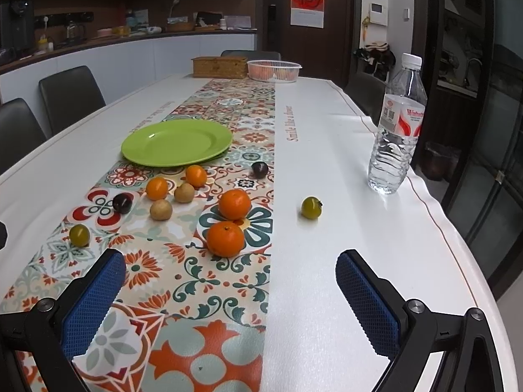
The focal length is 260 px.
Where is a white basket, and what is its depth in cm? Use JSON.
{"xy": [260, 70], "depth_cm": 110.2}
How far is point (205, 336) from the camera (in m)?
0.190
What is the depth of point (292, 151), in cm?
49.3
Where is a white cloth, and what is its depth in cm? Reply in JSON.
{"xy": [323, 367], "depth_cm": 15.8}
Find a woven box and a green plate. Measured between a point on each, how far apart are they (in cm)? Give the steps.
Woven box: pixel (205, 67), depth ≈ 116.2 cm
Green plate: pixel (182, 142), depth ≈ 51.9 cm
Gap across the image ≈ 45.2 cm
Depth gap = 116.2 - 51.9 = 64.3 cm
Straight-line distance = √(gap across the image² + depth gap²) = √(45.2² + 64.3²) = 78.6 cm
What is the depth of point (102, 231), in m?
0.299
